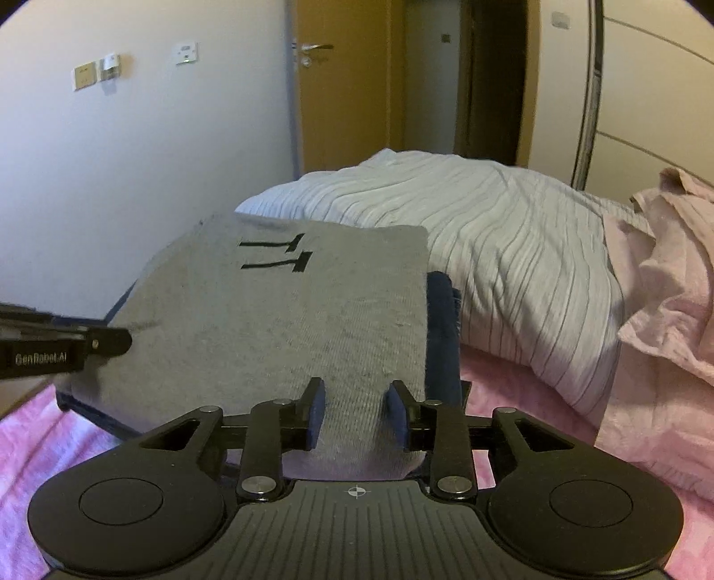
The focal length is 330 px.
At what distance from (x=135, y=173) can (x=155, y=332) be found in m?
1.071

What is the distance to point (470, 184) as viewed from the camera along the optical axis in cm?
52.0

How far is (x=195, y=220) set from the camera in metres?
1.175

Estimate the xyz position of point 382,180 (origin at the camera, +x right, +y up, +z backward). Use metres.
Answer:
(0.036, 0.206, -0.500)

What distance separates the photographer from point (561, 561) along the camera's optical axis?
34 mm

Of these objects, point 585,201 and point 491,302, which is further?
point 585,201

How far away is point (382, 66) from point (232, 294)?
170.7 cm

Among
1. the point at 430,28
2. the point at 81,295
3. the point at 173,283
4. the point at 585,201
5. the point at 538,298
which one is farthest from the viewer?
the point at 430,28

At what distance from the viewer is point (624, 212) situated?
19.71 inches

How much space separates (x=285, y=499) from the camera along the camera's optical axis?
0.054 meters

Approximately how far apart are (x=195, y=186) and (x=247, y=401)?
4.076 feet

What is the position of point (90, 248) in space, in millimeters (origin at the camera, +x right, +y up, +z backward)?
(-950, 220, -871)

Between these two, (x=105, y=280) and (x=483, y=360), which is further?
(x=105, y=280)

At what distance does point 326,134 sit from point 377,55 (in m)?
0.536

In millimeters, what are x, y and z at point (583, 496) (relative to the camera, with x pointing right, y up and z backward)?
(44, -36, -47)

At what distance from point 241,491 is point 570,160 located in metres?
1.694

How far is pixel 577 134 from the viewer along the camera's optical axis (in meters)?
1.116

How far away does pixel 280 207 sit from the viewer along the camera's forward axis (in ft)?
1.522

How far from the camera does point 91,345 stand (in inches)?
6.85

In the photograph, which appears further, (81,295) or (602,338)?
(81,295)

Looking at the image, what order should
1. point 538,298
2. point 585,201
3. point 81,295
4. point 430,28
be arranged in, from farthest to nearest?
1. point 430,28
2. point 81,295
3. point 585,201
4. point 538,298

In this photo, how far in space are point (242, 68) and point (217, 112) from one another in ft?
0.675

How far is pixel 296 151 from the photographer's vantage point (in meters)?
1.377
